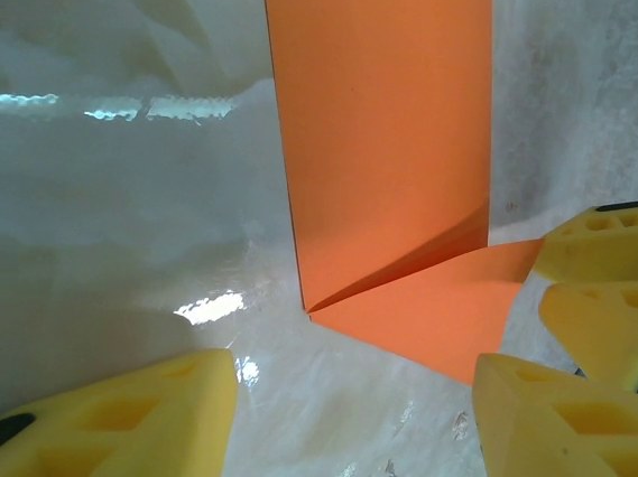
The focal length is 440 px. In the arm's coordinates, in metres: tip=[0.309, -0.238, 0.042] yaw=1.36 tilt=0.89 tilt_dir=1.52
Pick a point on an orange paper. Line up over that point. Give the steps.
Orange paper: at (379, 22)
Spot straight below the gripper: (272, 327)
Error right in the picture ≈ 0.040 m
Error up in the picture ≈ 0.072 m
Picture right, in the arm's axes = (cos(yaw), sin(yaw)) = (cos(1.36), sin(1.36)) = (0.209, 0.978)
Picture up, in the arm's axes = (-sin(yaw), cos(yaw)) = (-0.978, 0.209)
Move = error right × picture right + error up × picture up = 0.040 × (0.209, 0.978) + 0.072 × (-0.978, 0.209) = (-0.062, 0.054) m
New position = tip + move = (0.309, -0.238) + (-0.062, 0.054) = (0.247, -0.184) m
Length of the move = √((-0.062)² + 0.054²) = 0.082 m
Lined up already (within 0.02 m)? 0.082 ≥ 0.02, so no
